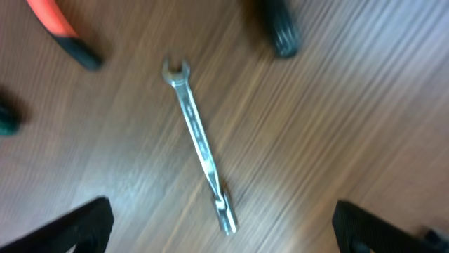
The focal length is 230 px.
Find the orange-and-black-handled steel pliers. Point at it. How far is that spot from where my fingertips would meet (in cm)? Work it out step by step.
Where the fingertips would meet: pixel (221, 209), depth: about 9.5 cm
Orange-and-black-handled steel pliers: pixel (57, 31), depth: about 14.4 cm
Forward = object depth - fingertip depth = 14.4 - 9.5 = 4.9 cm
Right of the fingertips: about -10.5 cm
Down from the fingertips: about -9.5 cm
Straight-line distance = sqrt(forward^2 + right^2 + down^2) = sqrt(4.9^2 + (-10.5)^2 + (-9.5)^2) = 15.0 cm
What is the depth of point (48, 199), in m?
0.200
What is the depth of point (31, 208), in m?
0.202
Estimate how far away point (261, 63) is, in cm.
17.1
